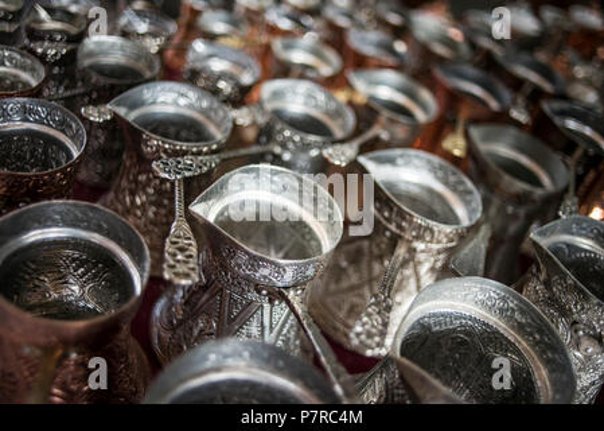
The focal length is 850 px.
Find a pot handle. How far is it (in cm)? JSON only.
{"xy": [320, 346], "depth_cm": 33.9}
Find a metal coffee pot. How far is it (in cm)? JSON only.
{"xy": [397, 243], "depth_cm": 42.6}
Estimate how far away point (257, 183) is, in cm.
40.6
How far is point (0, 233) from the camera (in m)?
0.334
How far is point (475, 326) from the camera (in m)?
0.380
